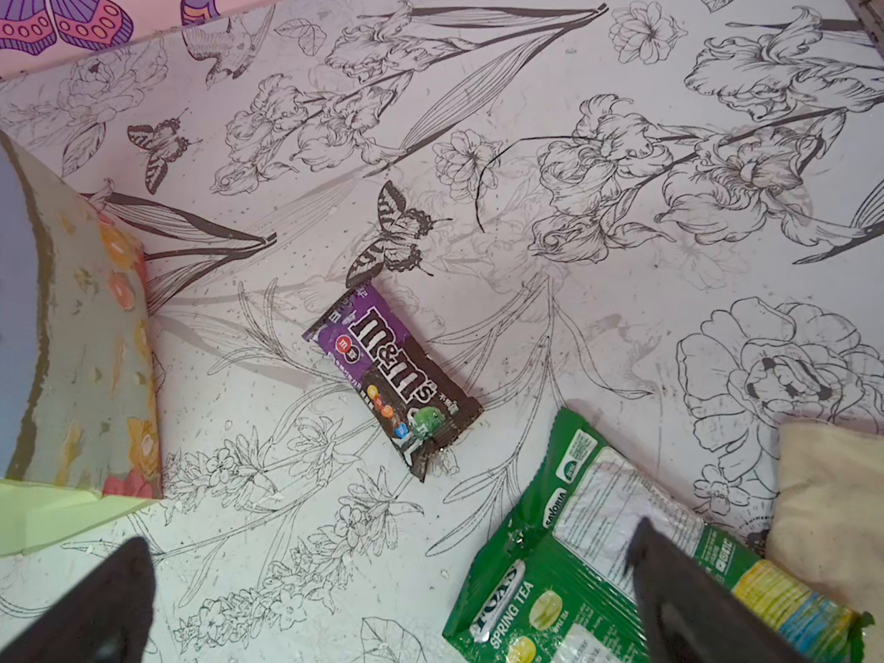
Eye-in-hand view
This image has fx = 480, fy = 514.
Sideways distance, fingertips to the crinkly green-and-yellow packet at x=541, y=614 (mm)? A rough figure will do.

right: 73

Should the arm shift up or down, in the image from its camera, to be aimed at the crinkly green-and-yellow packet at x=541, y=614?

down

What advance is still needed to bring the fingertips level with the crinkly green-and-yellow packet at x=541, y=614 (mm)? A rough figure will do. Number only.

84

